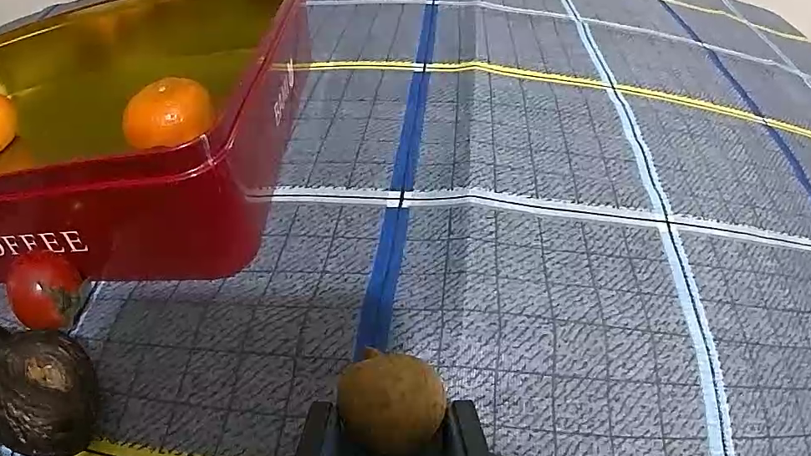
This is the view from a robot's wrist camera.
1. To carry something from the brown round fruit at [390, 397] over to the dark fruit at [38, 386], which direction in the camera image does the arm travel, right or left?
left
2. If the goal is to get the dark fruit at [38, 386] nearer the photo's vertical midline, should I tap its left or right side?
left
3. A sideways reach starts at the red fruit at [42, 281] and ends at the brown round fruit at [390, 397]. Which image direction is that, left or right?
right
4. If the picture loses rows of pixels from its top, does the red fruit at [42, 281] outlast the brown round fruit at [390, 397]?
no
